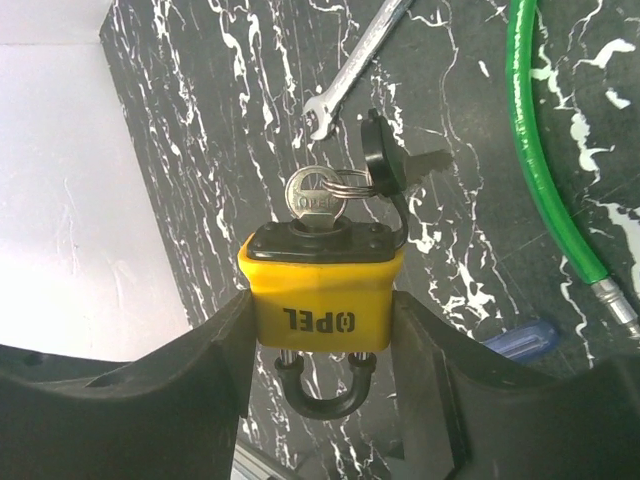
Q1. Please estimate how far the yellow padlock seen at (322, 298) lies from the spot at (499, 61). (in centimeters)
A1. The distance is about 17.5 centimeters.

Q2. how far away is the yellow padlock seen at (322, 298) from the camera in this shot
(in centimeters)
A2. That's 13.3 centimeters.

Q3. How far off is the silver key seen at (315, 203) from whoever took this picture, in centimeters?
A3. 13.3 centimeters or so.

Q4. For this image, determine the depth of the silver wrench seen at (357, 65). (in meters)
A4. 0.301 meters or so.

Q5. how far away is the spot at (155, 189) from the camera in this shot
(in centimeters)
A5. Somewhere near 71.3 centimeters.

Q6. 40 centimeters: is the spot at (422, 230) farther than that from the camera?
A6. no

